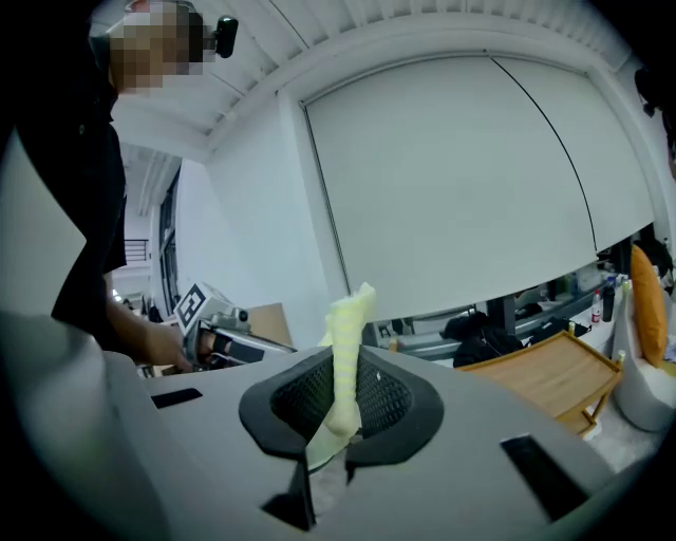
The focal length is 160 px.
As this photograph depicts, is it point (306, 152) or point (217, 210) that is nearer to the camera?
point (306, 152)

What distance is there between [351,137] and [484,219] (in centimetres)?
94.4

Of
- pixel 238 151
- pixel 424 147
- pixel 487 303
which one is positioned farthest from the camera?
pixel 238 151

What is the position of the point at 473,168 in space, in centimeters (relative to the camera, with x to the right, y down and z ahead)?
(69.7, -54.4, 63.4)

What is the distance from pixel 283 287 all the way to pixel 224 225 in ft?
2.726

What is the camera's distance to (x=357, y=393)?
87mm

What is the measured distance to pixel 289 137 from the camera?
80.3cm

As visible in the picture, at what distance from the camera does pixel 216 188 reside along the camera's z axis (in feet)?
3.872

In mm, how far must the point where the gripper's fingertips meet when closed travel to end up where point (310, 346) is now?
835

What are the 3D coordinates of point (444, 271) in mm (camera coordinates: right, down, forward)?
(506, 9, 736)

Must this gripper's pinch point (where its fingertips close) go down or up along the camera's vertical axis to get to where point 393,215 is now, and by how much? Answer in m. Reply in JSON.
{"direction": "up", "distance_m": 0.348}

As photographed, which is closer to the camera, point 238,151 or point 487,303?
point 487,303

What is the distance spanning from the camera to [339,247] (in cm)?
95.3

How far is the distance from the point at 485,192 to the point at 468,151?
26.0 cm

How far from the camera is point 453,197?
0.695m

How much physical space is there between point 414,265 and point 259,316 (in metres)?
1.004

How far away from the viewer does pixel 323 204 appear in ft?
3.023

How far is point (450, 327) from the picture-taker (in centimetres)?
100.1

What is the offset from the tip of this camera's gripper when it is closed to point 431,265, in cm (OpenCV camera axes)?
(45.2, -7.1, 65.4)

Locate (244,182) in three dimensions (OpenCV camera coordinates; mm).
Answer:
(-753, -657, 1004)

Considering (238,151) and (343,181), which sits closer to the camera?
(343,181)

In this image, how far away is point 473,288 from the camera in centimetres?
67.7

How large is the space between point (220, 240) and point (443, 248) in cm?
161.4

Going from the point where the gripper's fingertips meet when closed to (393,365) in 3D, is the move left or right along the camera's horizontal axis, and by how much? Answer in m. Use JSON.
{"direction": "right", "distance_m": 0.032}

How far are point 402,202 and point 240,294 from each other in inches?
49.09

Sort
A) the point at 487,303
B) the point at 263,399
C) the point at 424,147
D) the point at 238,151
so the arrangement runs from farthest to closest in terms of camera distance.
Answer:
the point at 238,151, the point at 487,303, the point at 424,147, the point at 263,399

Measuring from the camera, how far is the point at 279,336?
2.976 ft
